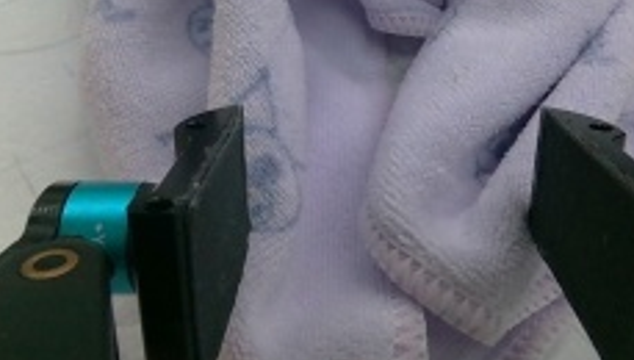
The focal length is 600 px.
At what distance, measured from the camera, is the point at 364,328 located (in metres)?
0.10

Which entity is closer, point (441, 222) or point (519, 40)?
point (441, 222)

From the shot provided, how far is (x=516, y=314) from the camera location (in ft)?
0.33

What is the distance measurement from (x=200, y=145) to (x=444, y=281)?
1.76 inches

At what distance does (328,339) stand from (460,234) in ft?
0.09

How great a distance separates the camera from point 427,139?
0.11 m

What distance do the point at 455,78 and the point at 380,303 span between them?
0.05 metres

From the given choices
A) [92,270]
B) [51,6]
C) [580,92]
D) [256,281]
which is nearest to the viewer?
[92,270]

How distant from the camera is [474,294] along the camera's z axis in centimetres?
9.9

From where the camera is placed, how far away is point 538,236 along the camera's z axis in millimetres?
99

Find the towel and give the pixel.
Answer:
[438, 1]

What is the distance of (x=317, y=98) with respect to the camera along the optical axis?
15.8 centimetres

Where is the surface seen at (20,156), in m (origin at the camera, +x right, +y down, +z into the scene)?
(-0.070, -0.006, 0.145)

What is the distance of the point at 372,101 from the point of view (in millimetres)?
160

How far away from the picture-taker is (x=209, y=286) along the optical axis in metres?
0.08

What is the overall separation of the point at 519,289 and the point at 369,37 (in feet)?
0.31

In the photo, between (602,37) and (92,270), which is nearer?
(92,270)

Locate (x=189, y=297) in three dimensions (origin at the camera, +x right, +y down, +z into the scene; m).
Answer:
(-0.015, 0.014, 0.074)
